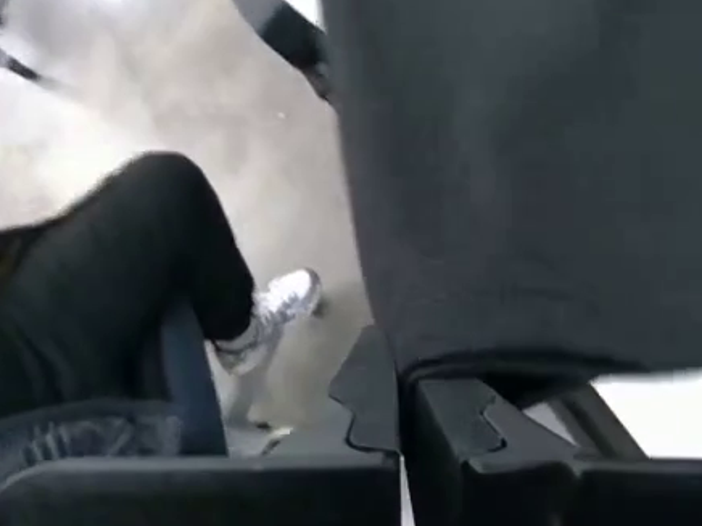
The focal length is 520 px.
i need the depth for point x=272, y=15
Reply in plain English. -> 0.302 m or so.
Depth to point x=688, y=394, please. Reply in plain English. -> Looks like 0.203 m.
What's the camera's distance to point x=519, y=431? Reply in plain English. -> That's 0.064 m.
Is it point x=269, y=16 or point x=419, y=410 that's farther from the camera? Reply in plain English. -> Point x=269, y=16, I'd say.
